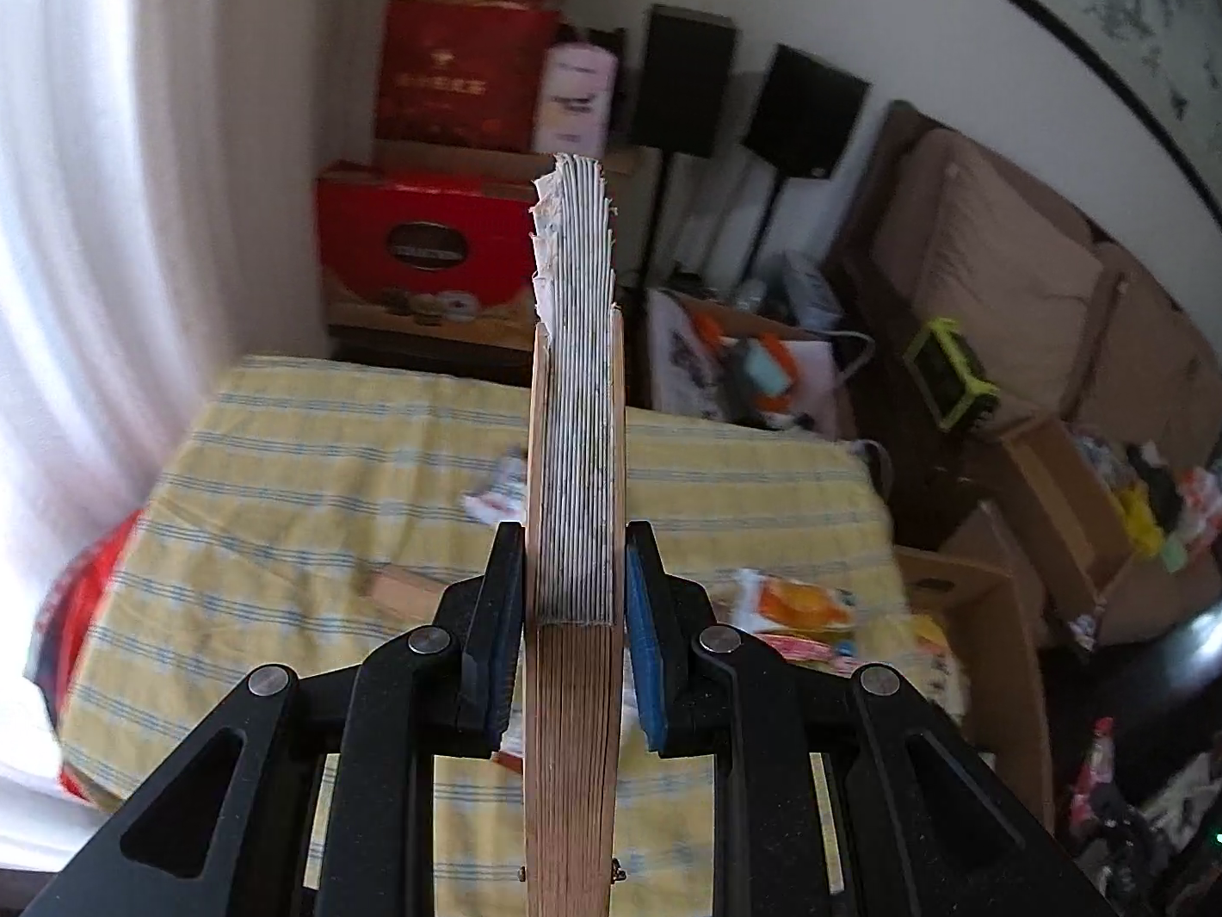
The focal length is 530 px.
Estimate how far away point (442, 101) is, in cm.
61.8
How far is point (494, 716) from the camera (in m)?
0.067
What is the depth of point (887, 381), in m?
0.705
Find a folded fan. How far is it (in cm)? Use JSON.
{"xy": [572, 502], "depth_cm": 11.1}
